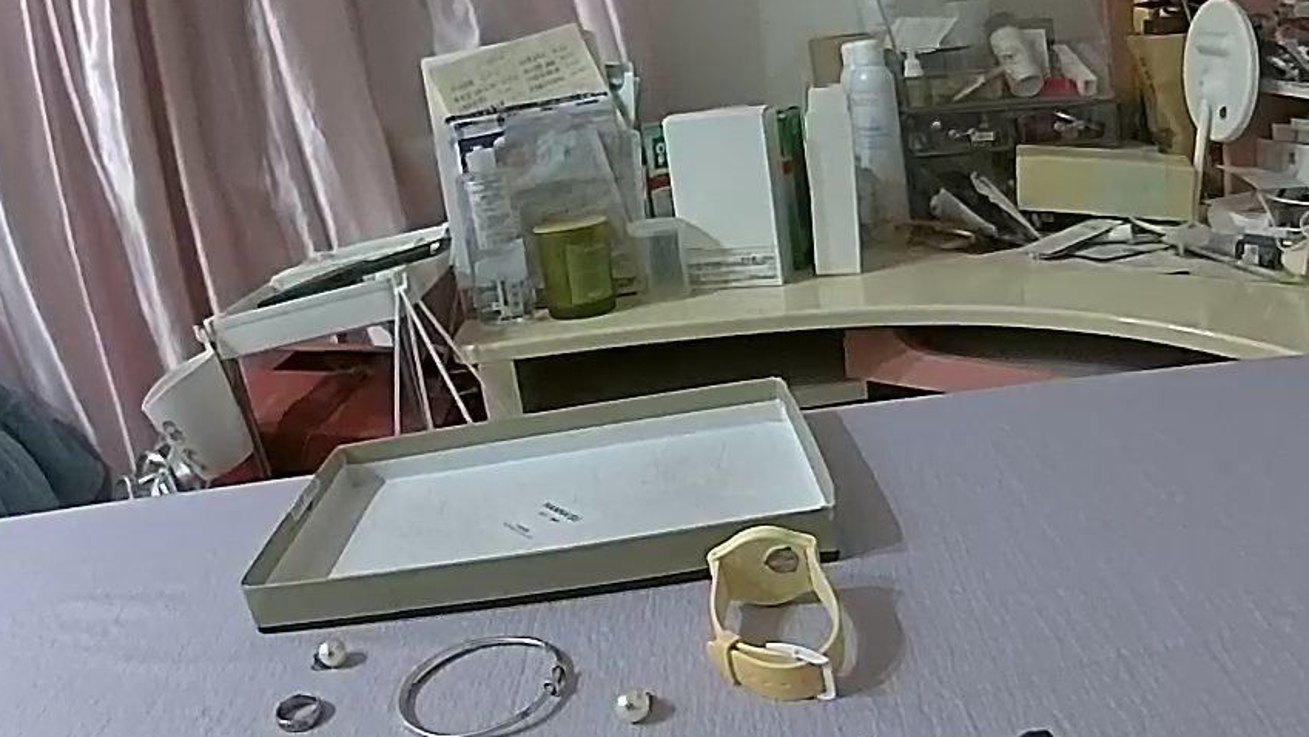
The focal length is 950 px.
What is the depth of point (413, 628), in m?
0.447
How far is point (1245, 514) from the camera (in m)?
0.393
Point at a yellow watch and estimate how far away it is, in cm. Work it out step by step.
Position in the image: (771, 563)
Opposite edges: (711, 614), (842, 614)
Size in pixels = 842 − 711 = 131 px
True size ≈ 5.7 cm
Depth = focal length × true size ÷ size in pixels = 950 × 5.7 ÷ 131 = 41.3 cm
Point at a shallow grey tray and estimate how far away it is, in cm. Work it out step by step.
Position in the image: (617, 494)
Opposite edges: (260, 554), (824, 461)
Size in pixels = √((824 − 260)² + (554 − 461)²) = 572 px
True size ≈ 31.9 cm
Depth = focal length × true size ÷ size in pixels = 950 × 31.9 ÷ 572 = 53.0 cm
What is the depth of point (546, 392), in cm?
98.0
